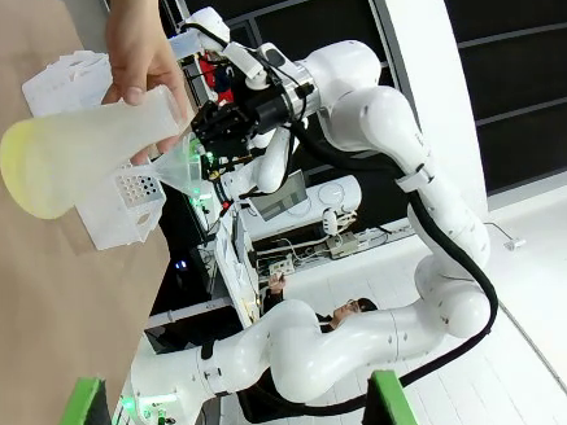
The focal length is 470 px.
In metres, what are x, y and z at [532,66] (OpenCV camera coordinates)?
(2.676, -1.596, 4.388)

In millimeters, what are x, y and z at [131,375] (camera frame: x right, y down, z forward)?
(-305, 327, 873)

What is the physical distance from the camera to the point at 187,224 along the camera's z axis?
200.1cm

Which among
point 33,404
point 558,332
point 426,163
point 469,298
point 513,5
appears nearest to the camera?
point 33,404

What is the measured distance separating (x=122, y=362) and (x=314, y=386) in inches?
14.28

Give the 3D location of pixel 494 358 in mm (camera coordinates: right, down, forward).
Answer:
(1597, 1043, 3139)

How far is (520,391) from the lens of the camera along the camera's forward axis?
9.172 ft

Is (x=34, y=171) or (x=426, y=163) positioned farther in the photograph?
(x=426, y=163)

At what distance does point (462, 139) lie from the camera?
14.917ft

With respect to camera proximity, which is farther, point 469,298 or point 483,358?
point 483,358

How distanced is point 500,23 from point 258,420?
4284 mm

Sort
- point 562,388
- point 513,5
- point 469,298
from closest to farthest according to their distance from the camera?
point 469,298
point 562,388
point 513,5

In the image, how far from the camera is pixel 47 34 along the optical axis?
701 mm

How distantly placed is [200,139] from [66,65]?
0.749 feet

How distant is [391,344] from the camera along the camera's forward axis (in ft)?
2.767

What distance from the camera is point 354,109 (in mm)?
666

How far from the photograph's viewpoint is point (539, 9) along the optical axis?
415.9 centimetres

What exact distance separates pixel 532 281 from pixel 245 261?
8.694 feet

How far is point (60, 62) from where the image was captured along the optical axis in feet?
1.812

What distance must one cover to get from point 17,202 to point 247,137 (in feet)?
1.112

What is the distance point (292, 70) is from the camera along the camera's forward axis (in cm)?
69.0

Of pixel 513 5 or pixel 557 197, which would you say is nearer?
pixel 513 5

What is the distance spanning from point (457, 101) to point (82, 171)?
4548mm
